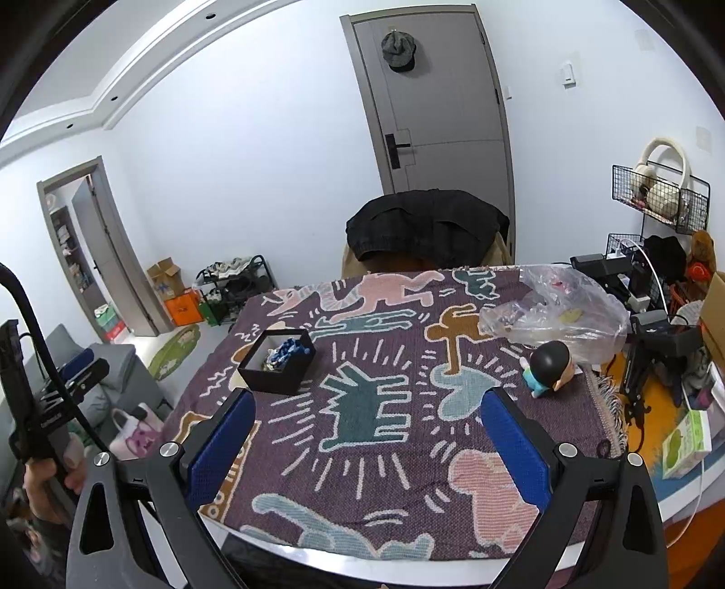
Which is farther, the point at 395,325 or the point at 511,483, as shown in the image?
the point at 395,325

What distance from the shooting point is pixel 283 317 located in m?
0.694

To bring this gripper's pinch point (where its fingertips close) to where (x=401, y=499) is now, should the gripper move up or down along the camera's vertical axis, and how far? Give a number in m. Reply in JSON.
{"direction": "down", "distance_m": 0.188}

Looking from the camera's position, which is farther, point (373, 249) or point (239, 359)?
point (373, 249)

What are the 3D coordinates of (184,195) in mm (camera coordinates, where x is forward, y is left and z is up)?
(1818, 1526, 978)

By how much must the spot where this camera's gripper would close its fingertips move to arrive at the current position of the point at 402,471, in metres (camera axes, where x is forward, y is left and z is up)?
(0.182, -0.044, -0.166)

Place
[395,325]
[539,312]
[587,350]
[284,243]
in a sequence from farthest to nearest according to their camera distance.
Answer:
[284,243], [395,325], [539,312], [587,350]

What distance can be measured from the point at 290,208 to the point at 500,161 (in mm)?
1494

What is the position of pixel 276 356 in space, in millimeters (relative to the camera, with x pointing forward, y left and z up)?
(488, 165, -81)

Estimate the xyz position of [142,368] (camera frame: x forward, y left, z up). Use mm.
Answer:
(1291, 1384, -349)

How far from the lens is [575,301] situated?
0.381 meters

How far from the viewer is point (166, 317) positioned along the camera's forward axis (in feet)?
8.040

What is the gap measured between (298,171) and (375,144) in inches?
21.70

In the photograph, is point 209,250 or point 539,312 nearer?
point 539,312

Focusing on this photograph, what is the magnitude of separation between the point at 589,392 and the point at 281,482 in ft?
1.540

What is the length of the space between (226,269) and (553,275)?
6.953ft

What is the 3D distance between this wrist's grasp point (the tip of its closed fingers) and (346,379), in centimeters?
35.1

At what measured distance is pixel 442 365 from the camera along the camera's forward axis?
44.9cm

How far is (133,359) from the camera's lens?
47.93 inches

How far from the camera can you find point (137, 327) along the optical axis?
2.519 meters

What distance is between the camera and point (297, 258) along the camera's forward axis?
2092 mm

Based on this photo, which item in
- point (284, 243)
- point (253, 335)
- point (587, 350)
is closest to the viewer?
point (587, 350)

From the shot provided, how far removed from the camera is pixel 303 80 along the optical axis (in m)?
1.313

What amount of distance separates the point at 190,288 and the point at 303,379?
8.177 ft

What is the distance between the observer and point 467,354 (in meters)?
0.452

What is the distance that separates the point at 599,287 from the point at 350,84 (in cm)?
176.8

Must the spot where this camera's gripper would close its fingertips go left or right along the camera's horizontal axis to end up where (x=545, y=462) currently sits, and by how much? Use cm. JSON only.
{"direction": "right", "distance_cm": 5.1}
